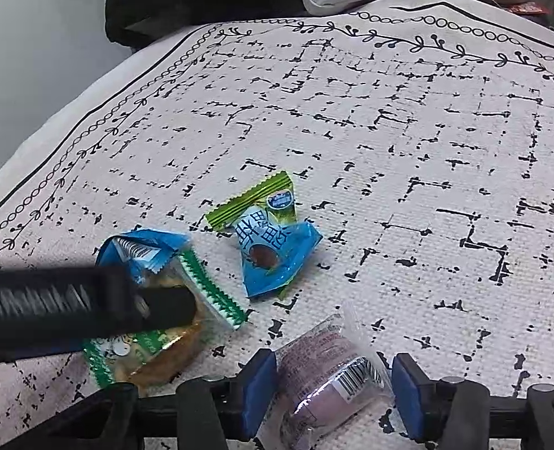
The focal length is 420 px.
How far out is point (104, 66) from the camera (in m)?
1.38

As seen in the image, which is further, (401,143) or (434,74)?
(434,74)

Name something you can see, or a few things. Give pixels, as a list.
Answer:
- clear purple-filled packet (328, 384)

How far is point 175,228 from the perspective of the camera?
254 millimetres

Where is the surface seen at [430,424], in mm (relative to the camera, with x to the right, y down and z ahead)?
(35, 46, 85)

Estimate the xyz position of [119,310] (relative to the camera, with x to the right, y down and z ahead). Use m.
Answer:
(-0.048, 0.025, 0.120)

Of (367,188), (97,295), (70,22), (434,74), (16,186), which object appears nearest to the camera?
(97,295)

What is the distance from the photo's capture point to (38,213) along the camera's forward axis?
0.32 metres

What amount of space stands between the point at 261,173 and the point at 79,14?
136.8cm

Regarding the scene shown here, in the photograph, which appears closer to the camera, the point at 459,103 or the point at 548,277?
the point at 548,277

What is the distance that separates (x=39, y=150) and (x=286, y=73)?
0.883 ft

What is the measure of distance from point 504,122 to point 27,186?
40.6cm

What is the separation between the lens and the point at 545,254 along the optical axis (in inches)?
6.71

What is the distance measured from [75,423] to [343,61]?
34.3cm

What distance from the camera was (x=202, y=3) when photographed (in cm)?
48.8

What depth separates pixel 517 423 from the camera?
77 millimetres

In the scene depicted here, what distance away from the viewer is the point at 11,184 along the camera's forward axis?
0.37 meters

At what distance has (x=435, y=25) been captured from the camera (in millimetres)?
331
